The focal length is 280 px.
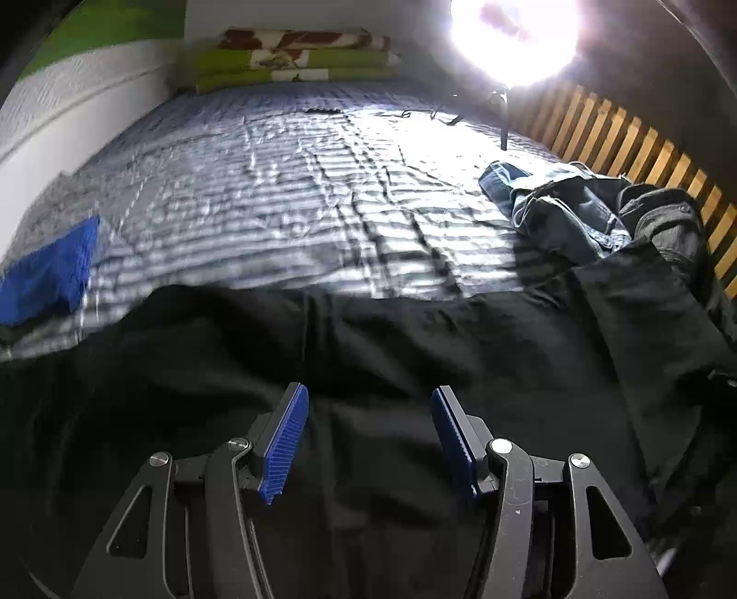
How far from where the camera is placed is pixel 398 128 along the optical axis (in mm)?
464

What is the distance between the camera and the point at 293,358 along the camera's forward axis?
161mm

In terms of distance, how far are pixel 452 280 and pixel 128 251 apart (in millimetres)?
327

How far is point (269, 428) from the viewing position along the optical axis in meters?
0.08

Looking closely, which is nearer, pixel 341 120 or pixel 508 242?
pixel 508 242

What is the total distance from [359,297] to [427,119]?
57.9cm

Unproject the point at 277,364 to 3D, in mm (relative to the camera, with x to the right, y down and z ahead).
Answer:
(-52, 29, 158)

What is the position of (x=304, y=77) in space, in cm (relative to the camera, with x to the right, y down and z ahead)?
(-27.1, -100.6, 88.6)

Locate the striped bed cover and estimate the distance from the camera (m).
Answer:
(300, 184), 0.300 m

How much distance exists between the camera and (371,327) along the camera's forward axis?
179mm

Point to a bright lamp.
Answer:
(511, 41)

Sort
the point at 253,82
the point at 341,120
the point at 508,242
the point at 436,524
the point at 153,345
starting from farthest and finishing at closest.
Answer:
the point at 253,82
the point at 341,120
the point at 508,242
the point at 153,345
the point at 436,524

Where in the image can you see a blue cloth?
(46,272)

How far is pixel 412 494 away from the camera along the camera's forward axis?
0.13m

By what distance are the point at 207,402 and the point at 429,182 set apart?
0.34m

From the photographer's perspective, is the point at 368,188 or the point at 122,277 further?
the point at 368,188

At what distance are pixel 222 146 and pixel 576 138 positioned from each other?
2.967ft

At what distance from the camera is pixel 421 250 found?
0.820 ft

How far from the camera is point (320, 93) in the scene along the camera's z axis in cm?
69.6

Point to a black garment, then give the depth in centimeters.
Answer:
(414,349), 17.4 centimeters

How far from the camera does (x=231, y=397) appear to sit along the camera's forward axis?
0.14 m
